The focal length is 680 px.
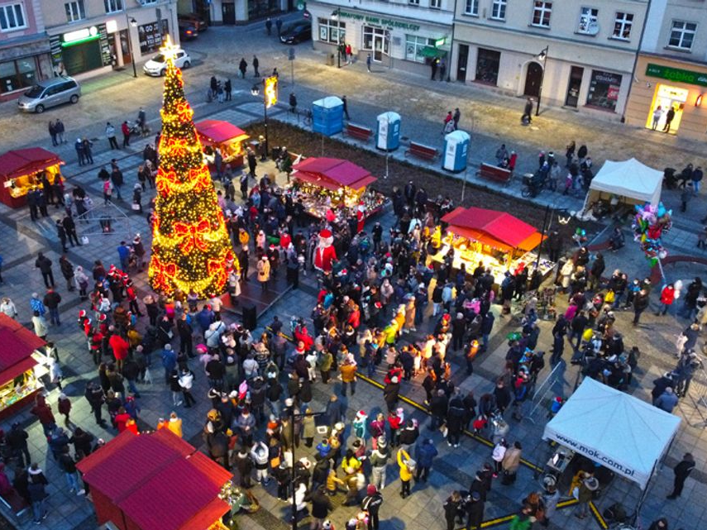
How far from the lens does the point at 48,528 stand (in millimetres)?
16703

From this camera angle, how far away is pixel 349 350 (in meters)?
22.7

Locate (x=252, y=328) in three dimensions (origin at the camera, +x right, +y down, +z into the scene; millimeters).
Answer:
(-3537, 2230, 23848)

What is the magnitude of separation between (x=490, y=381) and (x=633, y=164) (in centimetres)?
1409

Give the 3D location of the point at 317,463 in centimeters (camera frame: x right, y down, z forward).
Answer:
(-89, 493, 1698)

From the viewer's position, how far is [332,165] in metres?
30.2

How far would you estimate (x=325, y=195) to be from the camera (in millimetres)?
31161

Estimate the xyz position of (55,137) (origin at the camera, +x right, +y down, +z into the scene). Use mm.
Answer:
(-16185, -6926, 36551)

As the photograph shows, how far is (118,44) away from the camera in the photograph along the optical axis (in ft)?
156

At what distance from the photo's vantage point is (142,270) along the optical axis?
26649 millimetres

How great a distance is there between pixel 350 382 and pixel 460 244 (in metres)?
8.92

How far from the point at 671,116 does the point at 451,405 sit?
1092 inches

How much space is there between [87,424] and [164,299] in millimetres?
5600

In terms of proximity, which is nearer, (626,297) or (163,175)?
(163,175)

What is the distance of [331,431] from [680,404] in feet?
36.2

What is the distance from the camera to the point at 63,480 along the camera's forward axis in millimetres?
17993

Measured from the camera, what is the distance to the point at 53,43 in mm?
42891

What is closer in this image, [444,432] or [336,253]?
[444,432]

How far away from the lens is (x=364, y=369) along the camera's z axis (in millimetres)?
22257

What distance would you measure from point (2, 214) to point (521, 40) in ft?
101

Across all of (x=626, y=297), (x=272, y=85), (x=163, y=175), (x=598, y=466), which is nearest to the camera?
(x=598, y=466)

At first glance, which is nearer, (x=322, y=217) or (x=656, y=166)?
(x=322, y=217)

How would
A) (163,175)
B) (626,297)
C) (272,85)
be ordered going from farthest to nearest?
1. (272,85)
2. (626,297)
3. (163,175)
